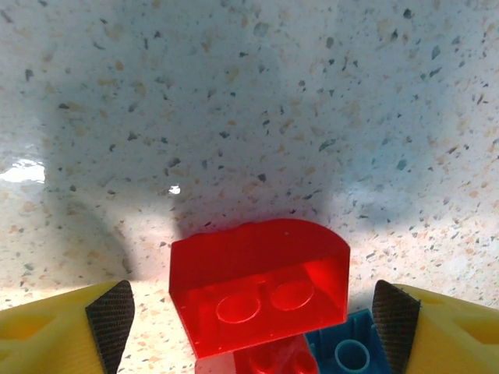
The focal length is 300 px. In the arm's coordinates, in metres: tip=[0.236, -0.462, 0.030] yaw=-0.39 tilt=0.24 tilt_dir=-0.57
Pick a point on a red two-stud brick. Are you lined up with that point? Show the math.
Red two-stud brick: pixel (260, 284)
Where the gripper would land: (253, 297)
Offset right in the picture ≈ 0.000 m
Offset up in the picture ≈ 0.013 m
Picture right, in the arm's axes = (cos(yaw), sin(yaw)) = (cos(-0.39), sin(-0.39)) = (0.925, -0.380)
Picture up, in the arm's axes = (-sin(yaw), cos(yaw)) = (0.380, 0.925)
Move = offset right * picture right + offset up * picture up = 0.000 * (0.925, -0.380) + 0.013 * (0.380, 0.925) = (0.005, 0.012) m
New position = tip + move = (0.236, -0.462) + (0.005, 0.012) = (0.241, -0.450) m
Length of the move = sqrt(0.005^2 + 0.012^2) = 0.013 m
Lined up (within 0.02 m)? 0.013 < 0.02, so yes
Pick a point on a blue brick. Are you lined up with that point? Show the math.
Blue brick: pixel (354, 351)
Where the gripper would land: (253, 297)
Offset right in the picture ≈ 0.041 m
Offset up in the picture ≈ -0.042 m
Picture right, in the arm's axes = (cos(yaw), sin(yaw)) = (cos(-0.39), sin(-0.39)) = (0.925, -0.380)
Picture up, in the arm's axes = (-sin(yaw), cos(yaw)) = (0.380, 0.925)
Move = offset right * picture right + offset up * picture up = 0.041 * (0.925, -0.380) + (-0.042) * (0.380, 0.925) = (0.022, -0.054) m
New position = tip + move = (0.236, -0.462) + (0.022, -0.054) = (0.258, -0.516) m
Length of the move = sqrt(0.022^2 + (-0.054)^2) = 0.058 m
Lined up (within 0.02 m)? 0.058 >= 0.02, so no
